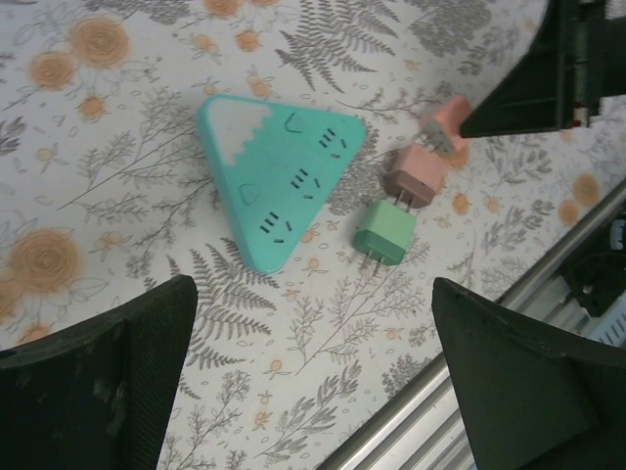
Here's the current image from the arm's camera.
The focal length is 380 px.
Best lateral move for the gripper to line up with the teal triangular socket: left.
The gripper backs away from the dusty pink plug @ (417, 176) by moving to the left.
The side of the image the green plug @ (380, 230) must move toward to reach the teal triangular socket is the left.
